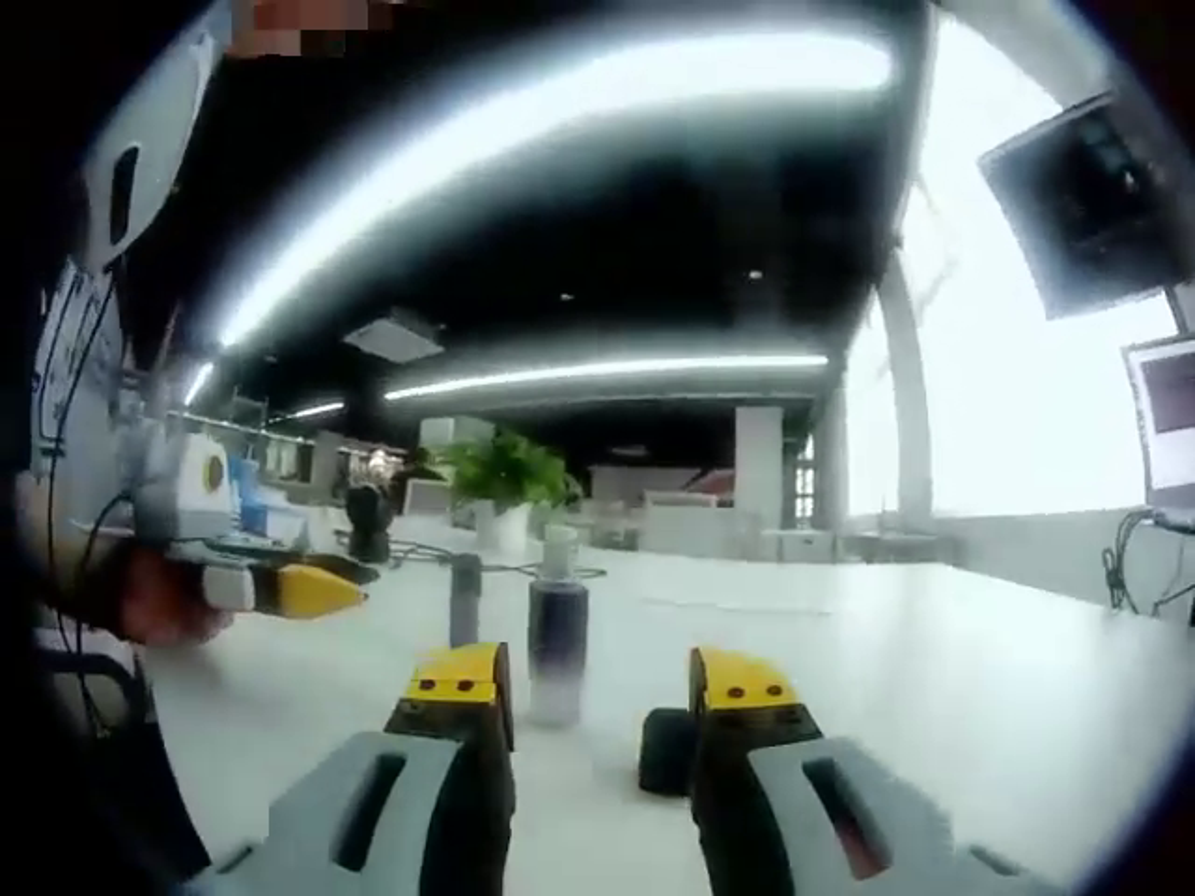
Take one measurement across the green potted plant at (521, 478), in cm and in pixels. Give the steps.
Physical span ≈ 25.8 cm
Edges: (472, 505), (561, 457)
Span in pixels = √((561 - 472)² + (505 - 457)²) = 101 px
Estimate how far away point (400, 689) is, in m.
0.198
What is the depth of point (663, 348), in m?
3.886
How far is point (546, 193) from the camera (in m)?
1.997
